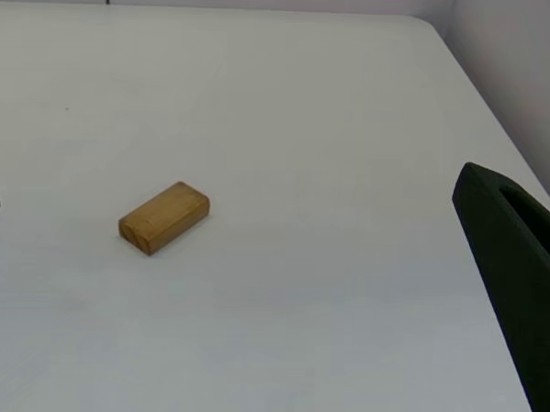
What's the z-distance of the surface at <340, 270> from the camera? Measure in m. Round it. -> Seen from the camera, the surface at <340, 270> lies at a depth of 0.39 meters.
How far off is the surface at <498, 37> from whoever took this picture? Measure in m. Round it. -> The camera sees the surface at <498, 37> at a depth of 0.62 meters.
Is the camera closer to the surface at <506, 258> than to the surface at <304, 53>? Return a boolean. -> true
Depth order question: does the surface at <68, 208> come after the surface at <54, 94> going away from the camera? Return a boolean. -> false
